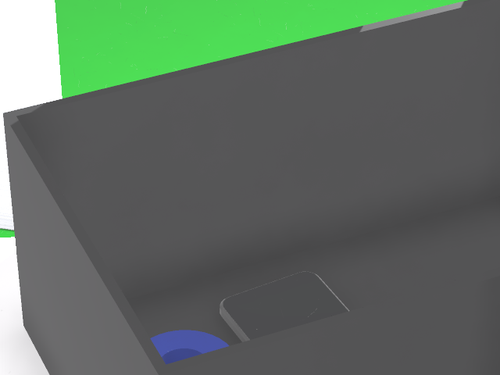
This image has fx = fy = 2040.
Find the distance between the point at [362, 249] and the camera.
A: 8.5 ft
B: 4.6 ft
B
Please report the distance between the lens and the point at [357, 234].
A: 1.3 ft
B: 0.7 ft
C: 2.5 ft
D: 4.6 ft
D
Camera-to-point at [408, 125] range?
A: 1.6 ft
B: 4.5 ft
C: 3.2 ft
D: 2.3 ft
B
